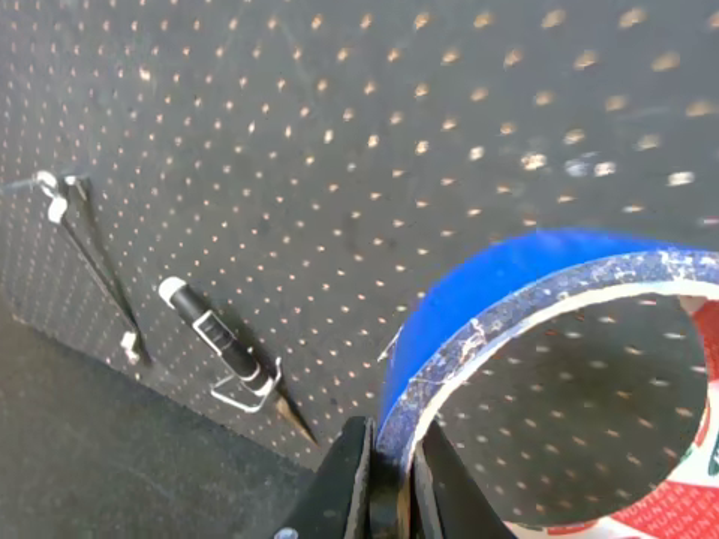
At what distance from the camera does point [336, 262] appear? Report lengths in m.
Approximately 0.287 metres.
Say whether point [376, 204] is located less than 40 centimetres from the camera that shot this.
Yes.
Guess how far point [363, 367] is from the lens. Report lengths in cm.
Approximately 31.8 centimetres.
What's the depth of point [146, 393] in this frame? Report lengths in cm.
Approximately 52.7 centimetres.
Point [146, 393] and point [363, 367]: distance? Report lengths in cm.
Approximately 31.5 centimetres.
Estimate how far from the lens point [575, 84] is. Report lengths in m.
Approximately 0.176 metres.
